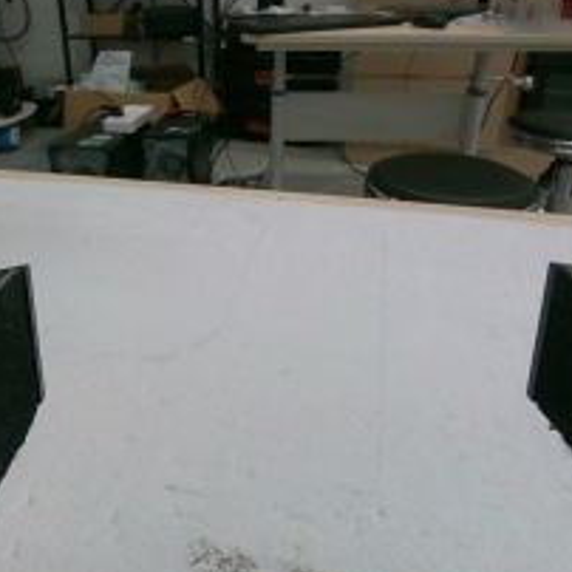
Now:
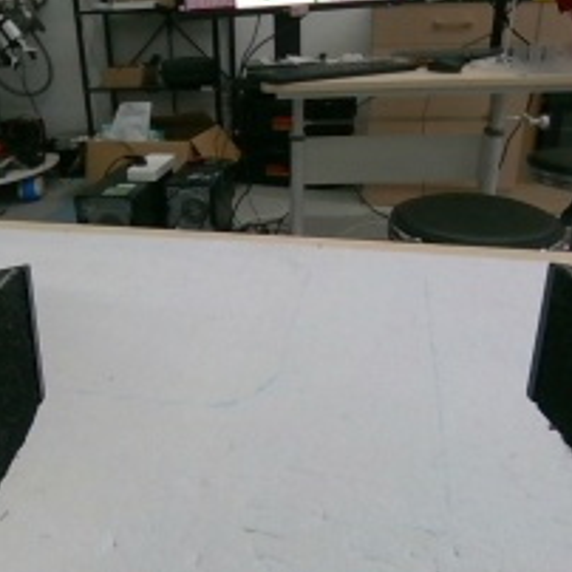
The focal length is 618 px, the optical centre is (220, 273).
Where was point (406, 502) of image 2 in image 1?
[336, 461]
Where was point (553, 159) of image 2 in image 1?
[534, 122]
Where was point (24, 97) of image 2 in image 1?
[0, 43]
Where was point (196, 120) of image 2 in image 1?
[178, 72]
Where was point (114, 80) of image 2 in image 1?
[94, 27]
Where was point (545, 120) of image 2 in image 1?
[528, 81]
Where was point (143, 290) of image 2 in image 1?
[92, 240]
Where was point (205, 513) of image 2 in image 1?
[127, 469]
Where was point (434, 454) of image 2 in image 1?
[371, 412]
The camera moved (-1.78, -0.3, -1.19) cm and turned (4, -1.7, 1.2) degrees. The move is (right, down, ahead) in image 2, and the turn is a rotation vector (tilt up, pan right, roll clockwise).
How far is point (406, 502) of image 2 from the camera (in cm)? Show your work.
In image 1: (336, 461)
Lens distortion: small
Without the rotation = (336, 461) rotated by (-4, 1.7, -1.2) degrees = (363, 508)
Disparity in x = 363 - 406 = -43 px
Pixels from centre = 363 - 220 = 143 px
Depth = (focal length * move right - pixels from centre * move ahead) / disparity = (618 * (-1.78) - 143 * (-1.19)) / (-43) = (-1100.04 - (-170.17)) / (-43) = -929.87 / (-43) = 21.6 cm
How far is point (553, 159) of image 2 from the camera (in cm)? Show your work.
In image 1: (534, 122)
Lens distortion: small
Without the rotation = (534, 122) rotated by (-4, 1.7, -1.2) degrees = (550, 158)
Disparity in x = 550 - 553 = -3 px, too small to triangulate
Depth: about 149.7 cm
